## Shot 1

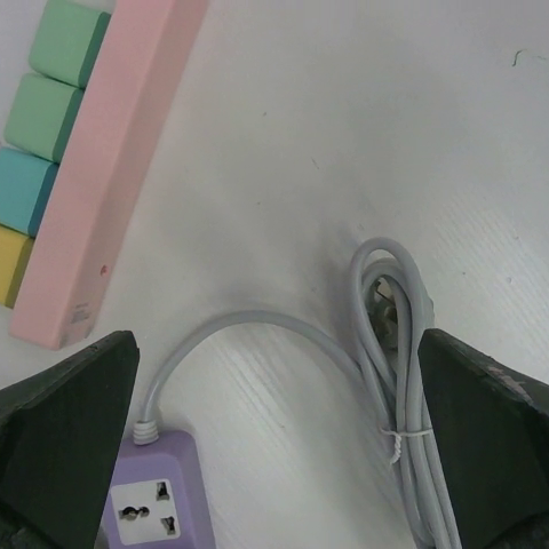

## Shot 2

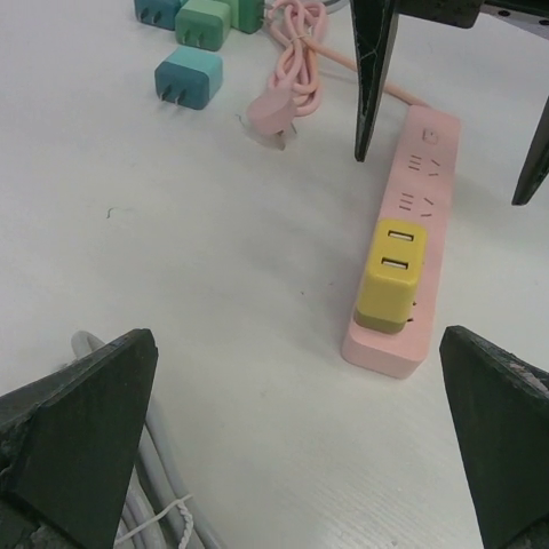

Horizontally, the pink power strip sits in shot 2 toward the right.
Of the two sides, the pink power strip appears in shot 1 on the left.
